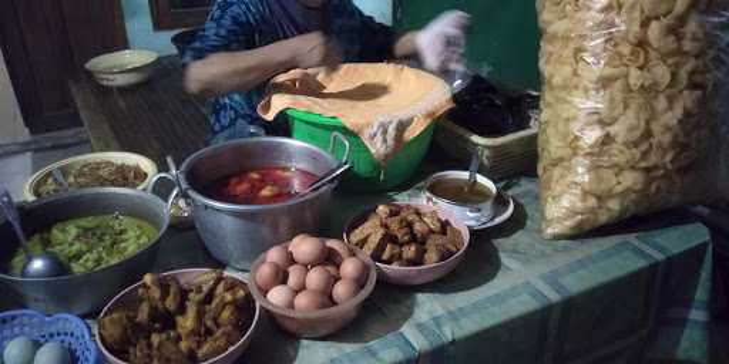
(1) Camera distance of the bowl of boiled eggs at (x=312, y=285)?
[1] 131 cm
[2] 65 cm
[3] 93 cm
[4] 186 cm
Solution: 1
(2) Estimate the true distance between the green plastic tub at (x=360, y=152) and the bowl of boiled eggs at (x=312, y=285).
[1] 67 cm
[2] 41 cm
Solution: 2
(3) is the camera less than 320 cm away from the bowl of stir-fried food at (x=93, y=174)
[1] Yes
[2] No
Solution: 1
